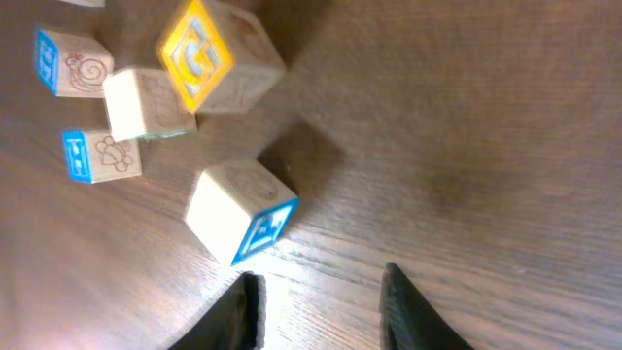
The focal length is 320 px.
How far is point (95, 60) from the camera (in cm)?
19.5
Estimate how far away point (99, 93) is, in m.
0.209
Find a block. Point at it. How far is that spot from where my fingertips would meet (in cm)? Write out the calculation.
Where the fingertips would meet: at (308, 287), depth ≈ 9.5 cm
Block: at (243, 203), depth ≈ 11.9 cm
Forward = object depth - fingertip depth = 11.9 - 9.5 = 2.4 cm
Right of the fingertips ≈ -2.5 cm
Down from the fingertips ≈ -2.3 cm
Total distance = √(forward² + right² + down²) = √(2.4² + (-2.5)² + (-2.3)²) = 4.2 cm
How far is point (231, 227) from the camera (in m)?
0.121
